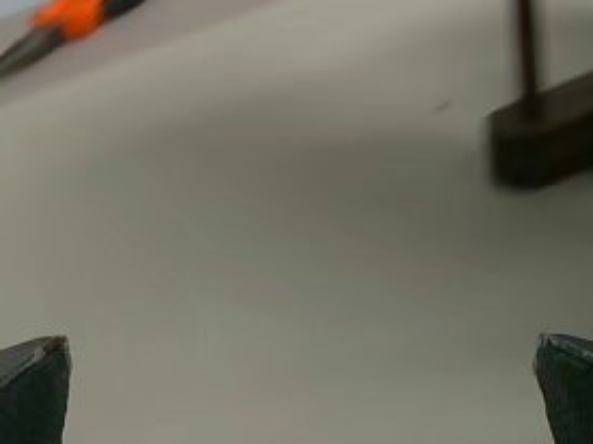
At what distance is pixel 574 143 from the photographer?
0.868 feet

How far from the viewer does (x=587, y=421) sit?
93 millimetres

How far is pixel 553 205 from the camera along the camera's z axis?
0.258 meters

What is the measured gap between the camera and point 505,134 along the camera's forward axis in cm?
26.3

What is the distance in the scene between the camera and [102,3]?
532 millimetres

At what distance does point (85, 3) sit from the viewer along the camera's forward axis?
1.728 feet

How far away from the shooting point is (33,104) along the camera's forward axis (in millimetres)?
433
